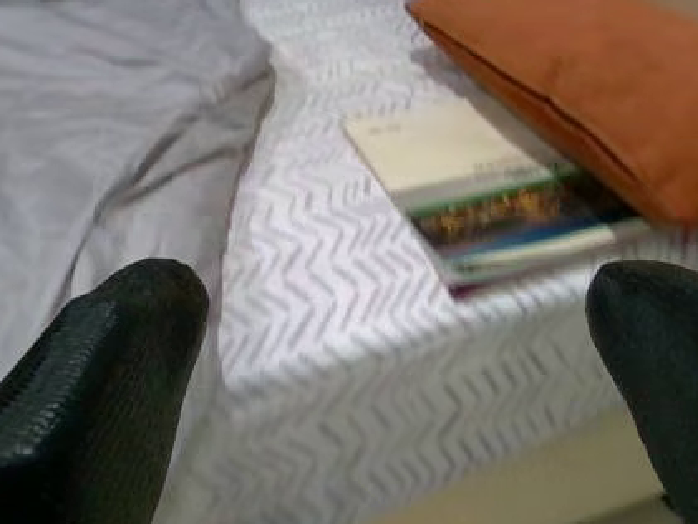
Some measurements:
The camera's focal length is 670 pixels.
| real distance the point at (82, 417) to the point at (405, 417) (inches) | 19.1 |
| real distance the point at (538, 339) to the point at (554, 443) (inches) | 5.4 |
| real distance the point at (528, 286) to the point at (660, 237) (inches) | 5.0 |
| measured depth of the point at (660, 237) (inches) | 21.8 |
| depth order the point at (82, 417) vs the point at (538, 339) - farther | point at (538, 339) |
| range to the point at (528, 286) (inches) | 20.9 |
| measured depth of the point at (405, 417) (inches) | 21.0 |
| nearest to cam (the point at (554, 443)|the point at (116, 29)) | point at (554, 443) |
